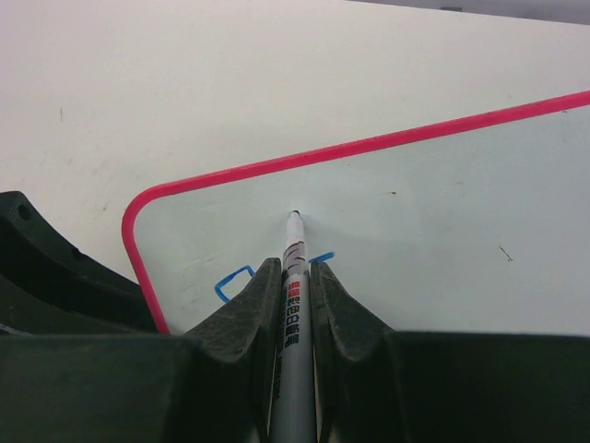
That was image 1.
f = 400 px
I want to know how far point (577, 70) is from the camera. around 37.4 cm
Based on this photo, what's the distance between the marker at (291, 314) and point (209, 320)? around 2.8 cm
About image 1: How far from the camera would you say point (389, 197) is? around 18.8 cm
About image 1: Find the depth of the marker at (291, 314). around 10.9 cm
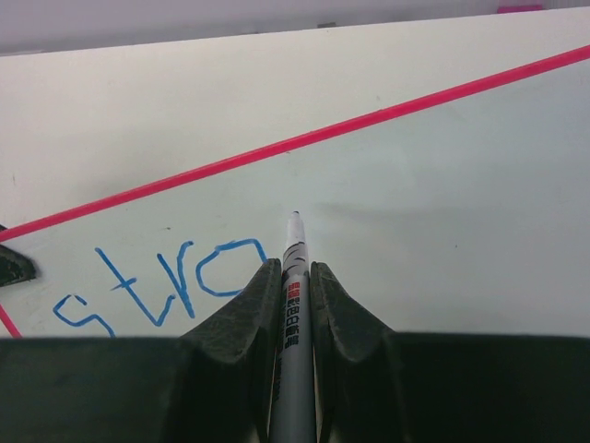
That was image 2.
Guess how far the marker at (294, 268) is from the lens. around 13.3 cm
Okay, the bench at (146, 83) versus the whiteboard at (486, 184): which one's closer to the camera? the whiteboard
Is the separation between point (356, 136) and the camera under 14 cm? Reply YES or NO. NO
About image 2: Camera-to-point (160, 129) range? around 48.4 cm
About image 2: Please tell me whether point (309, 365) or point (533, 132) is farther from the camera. point (533, 132)
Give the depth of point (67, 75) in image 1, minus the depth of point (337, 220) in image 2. 24.9 cm
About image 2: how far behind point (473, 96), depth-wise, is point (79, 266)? around 4.3 cm
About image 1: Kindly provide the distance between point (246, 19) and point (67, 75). around 21.9 cm
